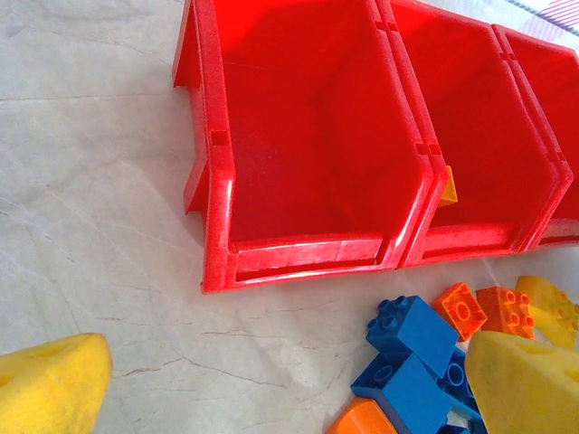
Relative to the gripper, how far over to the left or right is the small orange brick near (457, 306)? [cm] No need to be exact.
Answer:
Right by 12 cm.
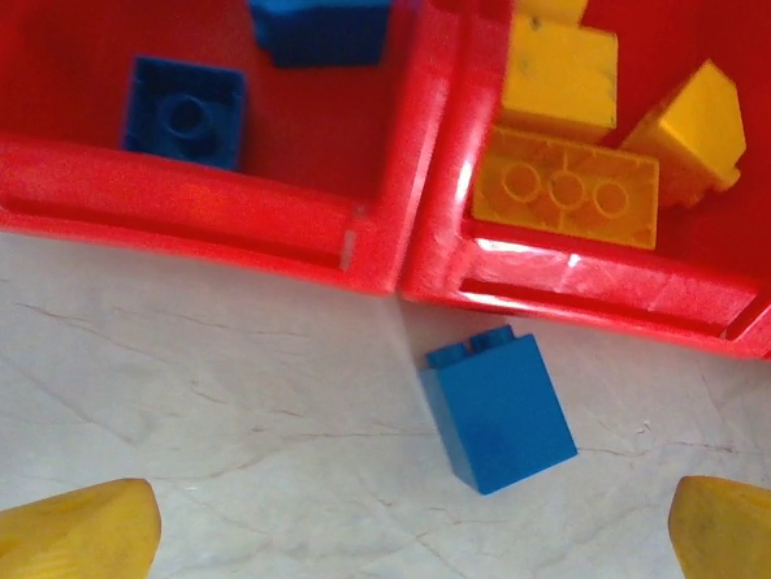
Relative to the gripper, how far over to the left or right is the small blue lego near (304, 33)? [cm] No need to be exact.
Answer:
Left by 3 cm.
